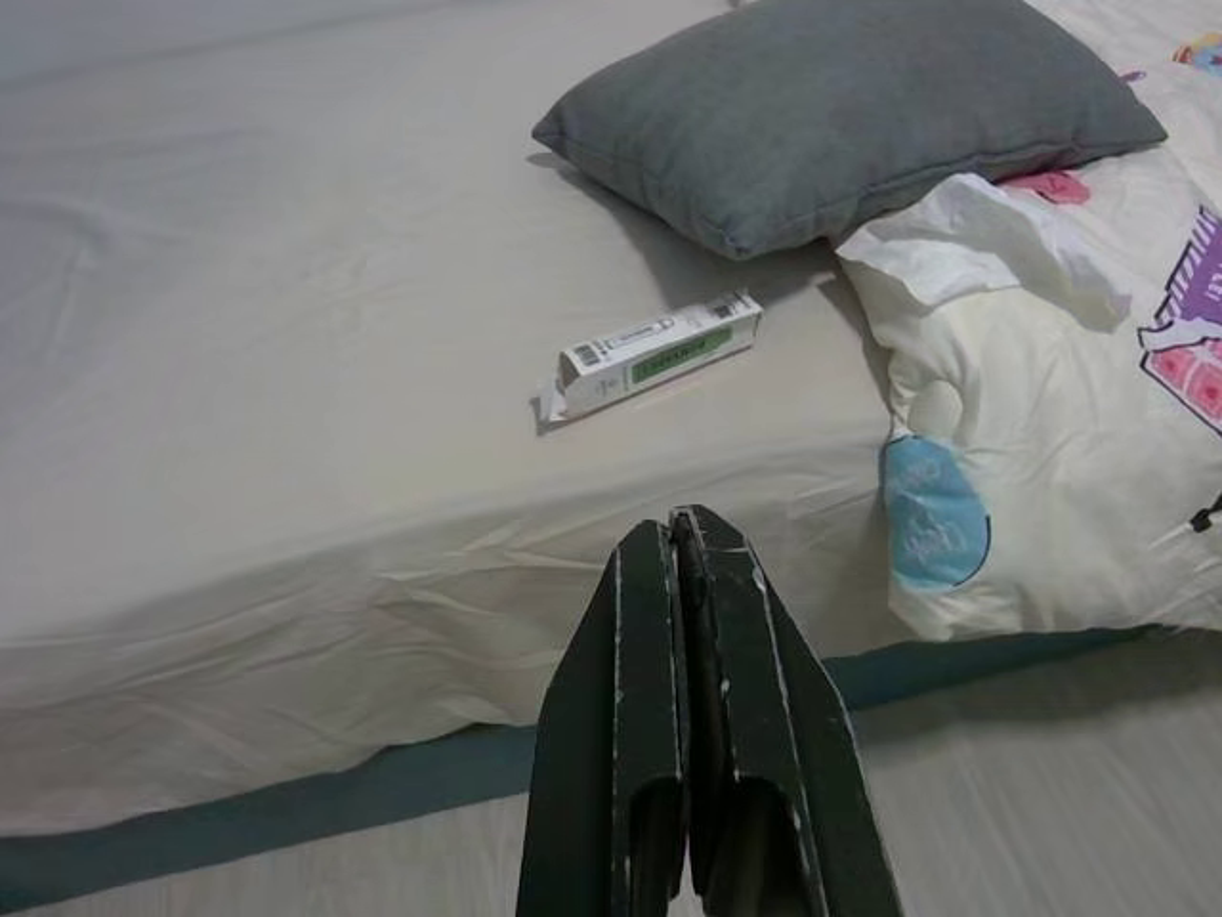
- required jaw opening for the small white box: 4 centimetres
- sensor-to-small white box distance: 48 centimetres
- length estimate for the small white box: 16 centimetres
